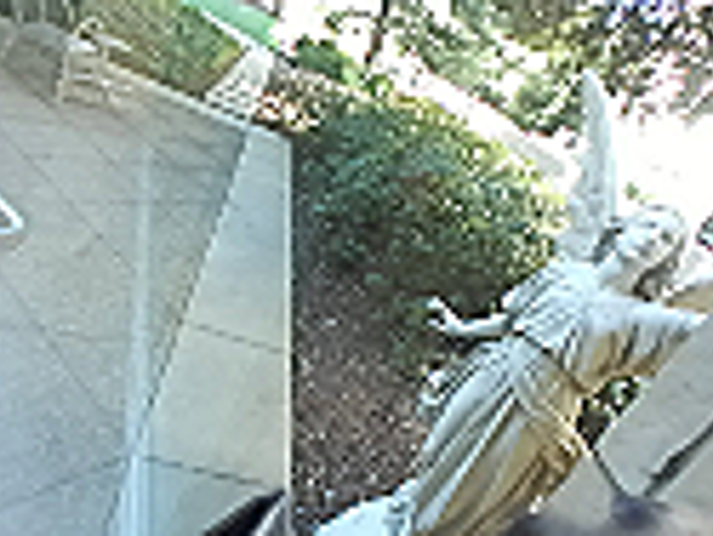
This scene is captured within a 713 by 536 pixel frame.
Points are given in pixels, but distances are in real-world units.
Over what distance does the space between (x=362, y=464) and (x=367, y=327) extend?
29.98 inches

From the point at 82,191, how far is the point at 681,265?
200.7 cm

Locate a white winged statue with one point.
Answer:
(516, 379)

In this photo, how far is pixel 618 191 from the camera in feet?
3.60

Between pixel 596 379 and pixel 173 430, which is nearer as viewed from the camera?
pixel 596 379

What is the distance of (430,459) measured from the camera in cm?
109.8

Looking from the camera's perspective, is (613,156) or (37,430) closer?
(613,156)

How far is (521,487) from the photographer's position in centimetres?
103.1

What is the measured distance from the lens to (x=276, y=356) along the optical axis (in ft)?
6.55

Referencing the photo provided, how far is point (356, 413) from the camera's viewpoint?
195.1 centimetres

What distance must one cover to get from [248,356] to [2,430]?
0.79 meters

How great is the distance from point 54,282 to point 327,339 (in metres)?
1.05

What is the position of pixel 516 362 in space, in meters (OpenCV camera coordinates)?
(0.314, 0.185, 0.998)

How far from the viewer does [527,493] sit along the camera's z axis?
103.4 cm

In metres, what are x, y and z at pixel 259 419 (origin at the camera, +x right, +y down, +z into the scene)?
(-0.317, 0.499, 1.714)

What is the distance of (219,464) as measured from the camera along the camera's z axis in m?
1.50

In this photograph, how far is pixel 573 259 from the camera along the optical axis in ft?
3.65

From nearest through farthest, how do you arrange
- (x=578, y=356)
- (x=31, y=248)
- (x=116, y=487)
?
(x=578, y=356) → (x=116, y=487) → (x=31, y=248)
